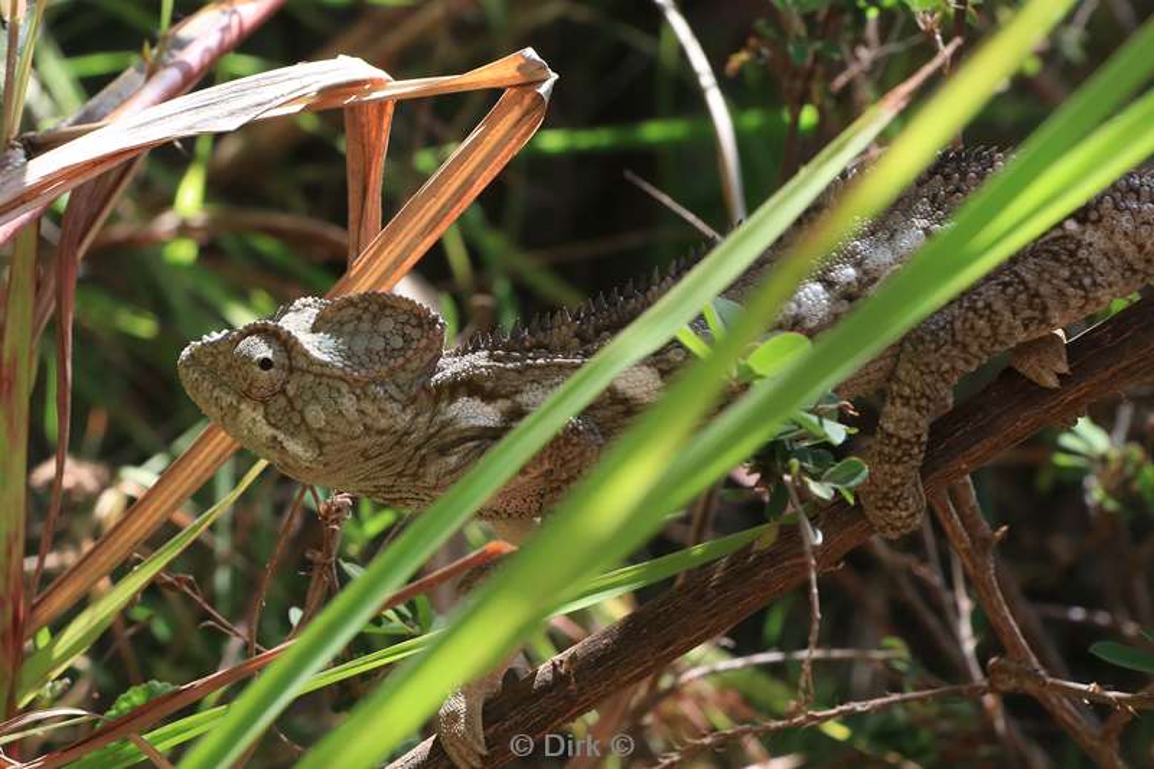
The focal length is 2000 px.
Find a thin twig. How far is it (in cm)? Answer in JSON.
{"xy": [820, 719], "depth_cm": 39.1}
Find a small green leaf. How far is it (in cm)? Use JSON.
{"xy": [137, 697], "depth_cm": 37.7}
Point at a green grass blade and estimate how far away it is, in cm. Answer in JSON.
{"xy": [114, 602], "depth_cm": 37.2}
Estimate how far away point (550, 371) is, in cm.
37.8
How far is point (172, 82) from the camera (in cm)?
40.3
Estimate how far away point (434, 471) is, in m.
0.37
